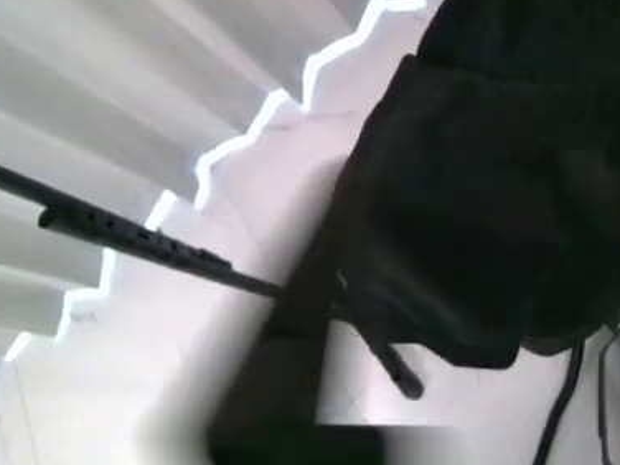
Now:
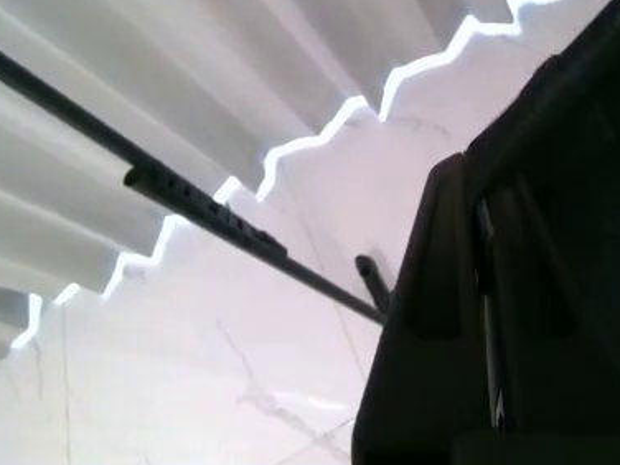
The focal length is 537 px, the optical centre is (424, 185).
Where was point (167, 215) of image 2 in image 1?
[102, 246]
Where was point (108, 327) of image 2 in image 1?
[65, 372]
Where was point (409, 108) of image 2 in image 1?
[331, 94]
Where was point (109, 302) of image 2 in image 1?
[62, 346]
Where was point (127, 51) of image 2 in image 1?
[25, 86]
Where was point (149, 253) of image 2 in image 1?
[96, 284]
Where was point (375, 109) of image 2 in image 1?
[297, 100]
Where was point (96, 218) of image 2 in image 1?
[29, 264]
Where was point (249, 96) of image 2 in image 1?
[168, 111]
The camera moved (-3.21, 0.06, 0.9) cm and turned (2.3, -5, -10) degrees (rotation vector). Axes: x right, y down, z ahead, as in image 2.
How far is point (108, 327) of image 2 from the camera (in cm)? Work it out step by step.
Same point in image 1: (65, 372)
Lens distortion: small
With the camera's turn undone = (65, 372) rotated by (-2.3, 5, 10) degrees = (98, 327)
Shift in x = 98 - 108 = -10 px
Pixels from centre = 98 - 424 = -326 px
Depth = (focal length * move right - pixels from centre * move ahead) / shift = (537 * (-3.21) - (-326) * 0.9) / (-10) = (-1723.77 - (-293.4)) / (-10) = -1430.37 / (-10) = 143.0 cm
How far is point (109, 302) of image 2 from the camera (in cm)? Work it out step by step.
Same point in image 1: (62, 346)
Lens distortion: small
With the camera's turn undone = (62, 346) rotated by (-2.3, 5, 10) degrees = (100, 301)
Shift in x = 100 - 109 = -9 px, too small to triangulate
Estimated depth ≈ 146.4 cm
